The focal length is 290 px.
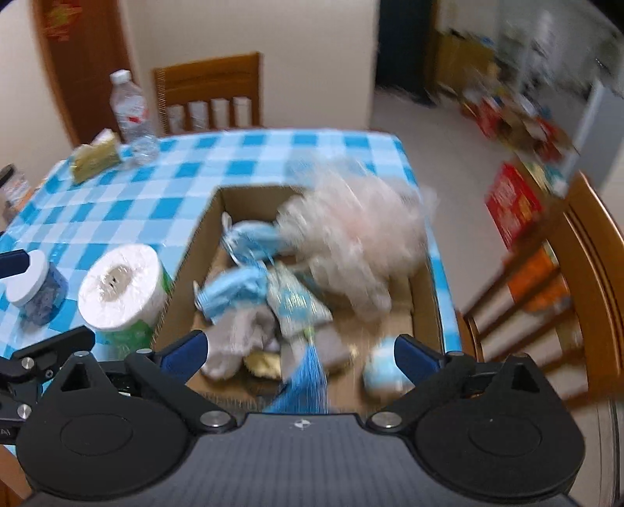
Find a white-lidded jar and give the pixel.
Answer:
(37,288)

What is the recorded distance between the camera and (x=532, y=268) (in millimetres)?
1072

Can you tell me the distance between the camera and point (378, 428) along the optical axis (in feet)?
0.192

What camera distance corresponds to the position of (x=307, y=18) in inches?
52.51

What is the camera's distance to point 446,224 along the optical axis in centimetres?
146.5

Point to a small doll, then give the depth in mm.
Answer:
[384, 374], 223 mm

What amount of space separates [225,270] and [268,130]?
1.310 ft

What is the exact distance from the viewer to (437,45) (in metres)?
2.380

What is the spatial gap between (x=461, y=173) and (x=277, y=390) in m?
2.070

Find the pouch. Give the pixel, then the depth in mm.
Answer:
(296,304), 258 mm

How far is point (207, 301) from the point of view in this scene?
281 mm

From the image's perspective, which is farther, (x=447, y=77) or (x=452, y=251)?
(x=447, y=77)

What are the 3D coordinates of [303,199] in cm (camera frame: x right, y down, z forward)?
(0.0, -6.7, 28.0)

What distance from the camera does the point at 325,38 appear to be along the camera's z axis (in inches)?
57.02

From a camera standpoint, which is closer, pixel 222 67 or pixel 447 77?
pixel 222 67

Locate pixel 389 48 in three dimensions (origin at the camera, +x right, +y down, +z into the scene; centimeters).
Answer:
(104.1, -266.6, 267.4)

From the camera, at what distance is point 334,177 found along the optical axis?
0.868 feet

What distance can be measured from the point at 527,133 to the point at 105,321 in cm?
321.4

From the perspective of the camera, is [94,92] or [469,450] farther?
[94,92]

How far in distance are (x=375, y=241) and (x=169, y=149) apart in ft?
1.792
